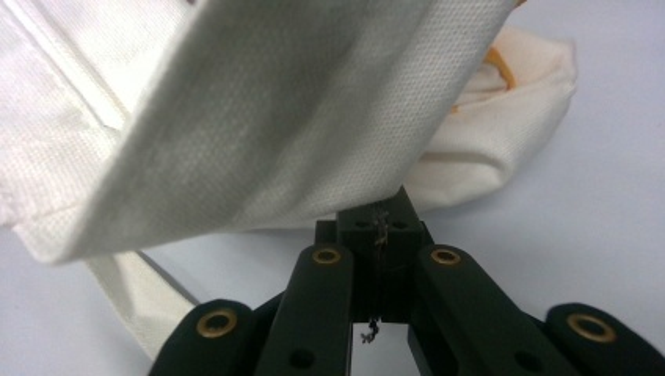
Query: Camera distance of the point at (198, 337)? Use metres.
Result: about 0.053m
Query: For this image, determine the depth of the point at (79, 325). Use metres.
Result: about 0.140m
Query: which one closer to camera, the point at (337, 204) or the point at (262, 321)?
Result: the point at (262, 321)
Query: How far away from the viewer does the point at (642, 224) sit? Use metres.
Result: about 0.134m
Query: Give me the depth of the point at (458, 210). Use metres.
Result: about 0.148m
